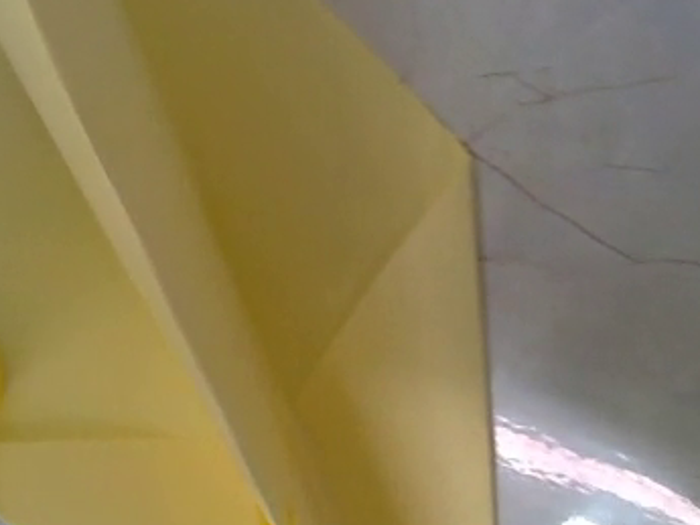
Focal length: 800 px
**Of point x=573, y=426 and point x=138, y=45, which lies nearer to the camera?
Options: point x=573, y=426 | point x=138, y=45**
point x=573, y=426

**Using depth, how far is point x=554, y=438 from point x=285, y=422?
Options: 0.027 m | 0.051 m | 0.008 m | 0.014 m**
0.051 m

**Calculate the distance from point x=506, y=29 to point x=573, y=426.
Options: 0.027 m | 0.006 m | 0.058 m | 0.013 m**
0.058 m

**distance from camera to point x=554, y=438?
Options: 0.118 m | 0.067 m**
0.118 m

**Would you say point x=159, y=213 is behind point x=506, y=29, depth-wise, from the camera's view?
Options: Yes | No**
Yes

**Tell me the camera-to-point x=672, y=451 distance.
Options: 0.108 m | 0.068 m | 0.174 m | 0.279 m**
0.108 m

